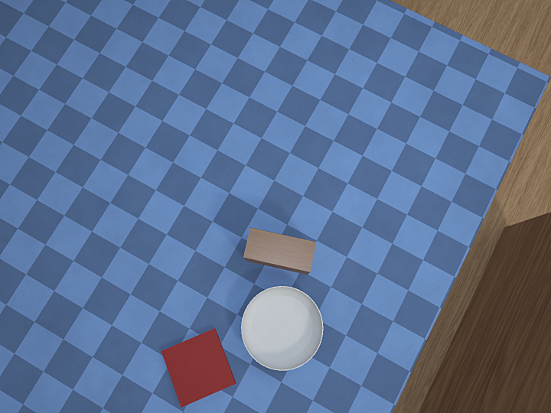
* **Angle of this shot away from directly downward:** 12 degrees
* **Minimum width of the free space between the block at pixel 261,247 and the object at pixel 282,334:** 2 centimetres
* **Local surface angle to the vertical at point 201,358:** 90 degrees
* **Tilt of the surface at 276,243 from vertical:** 90 degrees
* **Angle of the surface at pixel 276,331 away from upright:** 90 degrees
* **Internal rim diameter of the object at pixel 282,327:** 11 centimetres
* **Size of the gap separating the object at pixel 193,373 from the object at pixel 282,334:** 4 centimetres
